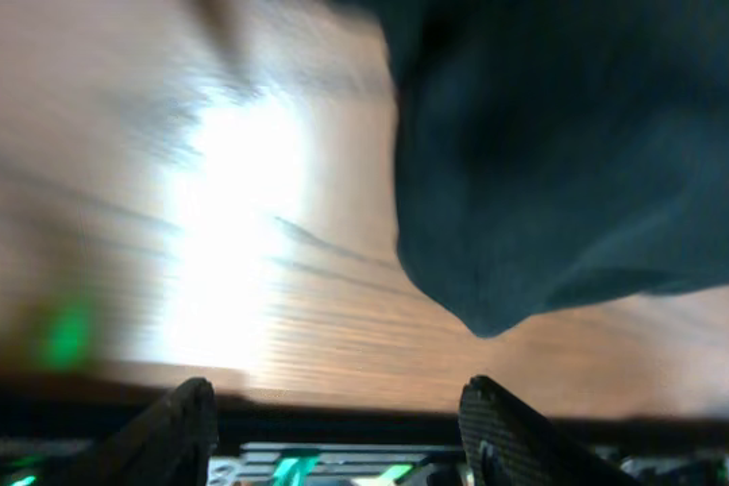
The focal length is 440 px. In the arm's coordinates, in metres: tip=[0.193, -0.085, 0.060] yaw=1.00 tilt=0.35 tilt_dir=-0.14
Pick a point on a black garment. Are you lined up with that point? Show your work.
Black garment: pixel (583, 134)
Going straight down, the gripper lands at: (305, 193)
Gap right in the picture ≈ 0.090 m
Gap up in the picture ≈ 0.019 m
Picture right, in the arm's axes = (cos(yaw), sin(yaw)) = (cos(1.00), sin(1.00)) = (0.540, 0.841)
Picture up, in the arm's axes = (-sin(yaw), cos(yaw)) = (-0.841, 0.540)
Move = gap right * picture right + gap up * picture up = 0.090 * (0.540, 0.841) + 0.019 * (-0.841, 0.540) = (0.033, 0.086) m
Target = tip + move = (0.193, -0.085) + (0.033, 0.086) = (0.226, 0.001) m
Length of the move = sqrt(0.033^2 + 0.086^2) = 0.092 m
Lined up (within 0.02 m)? 0.092 >= 0.02, so no
